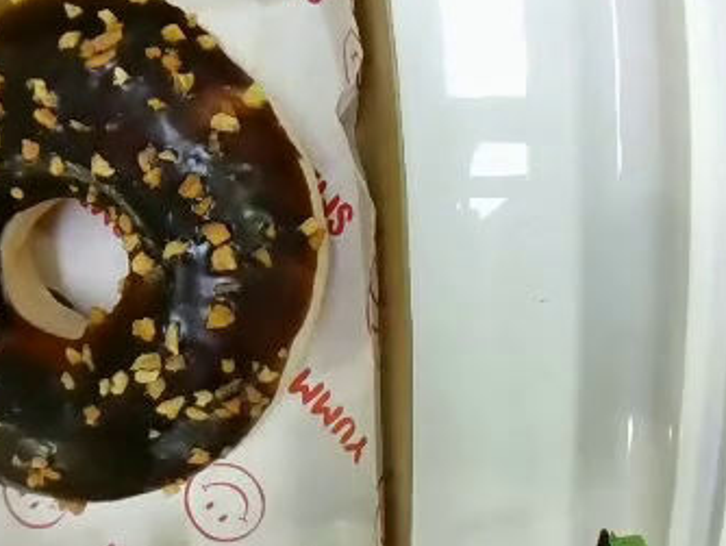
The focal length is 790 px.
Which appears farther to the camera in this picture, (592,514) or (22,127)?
(592,514)

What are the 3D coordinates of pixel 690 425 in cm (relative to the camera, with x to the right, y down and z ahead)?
(6.1, 2.7, 13.7)

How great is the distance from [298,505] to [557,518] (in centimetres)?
5.7

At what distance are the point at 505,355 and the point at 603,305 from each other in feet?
0.07

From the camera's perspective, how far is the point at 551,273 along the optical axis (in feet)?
0.51

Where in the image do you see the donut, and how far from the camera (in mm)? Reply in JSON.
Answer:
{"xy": [90, 244], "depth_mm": 161}

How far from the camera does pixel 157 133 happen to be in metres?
0.12

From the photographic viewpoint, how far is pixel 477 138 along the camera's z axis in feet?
0.49

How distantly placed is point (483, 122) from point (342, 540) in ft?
0.30

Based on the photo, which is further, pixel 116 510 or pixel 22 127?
pixel 116 510

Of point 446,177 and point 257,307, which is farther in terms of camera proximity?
point 446,177

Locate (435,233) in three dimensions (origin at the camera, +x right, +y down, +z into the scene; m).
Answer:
(0.014, -0.008, 0.155)

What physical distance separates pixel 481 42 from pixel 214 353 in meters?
0.08

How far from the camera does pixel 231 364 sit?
0.410ft

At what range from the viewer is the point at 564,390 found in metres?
0.16

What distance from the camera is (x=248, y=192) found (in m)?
0.12

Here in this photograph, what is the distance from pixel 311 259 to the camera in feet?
0.43

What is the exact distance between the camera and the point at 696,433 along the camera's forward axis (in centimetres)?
13.6
